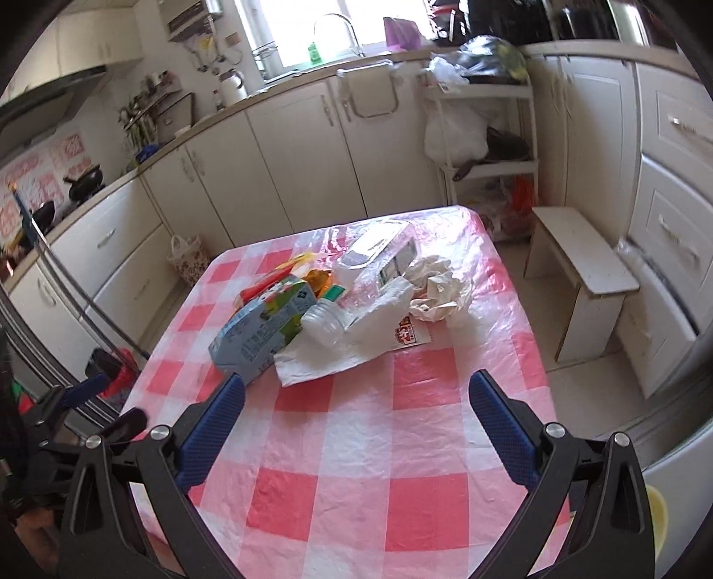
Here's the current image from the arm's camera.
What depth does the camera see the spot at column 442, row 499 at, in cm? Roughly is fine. 14
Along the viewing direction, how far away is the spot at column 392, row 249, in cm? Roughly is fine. 29
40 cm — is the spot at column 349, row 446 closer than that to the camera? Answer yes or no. yes
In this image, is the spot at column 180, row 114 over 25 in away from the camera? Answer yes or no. yes
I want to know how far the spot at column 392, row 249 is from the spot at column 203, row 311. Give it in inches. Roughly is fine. 12
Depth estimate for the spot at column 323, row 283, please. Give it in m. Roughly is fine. 0.30
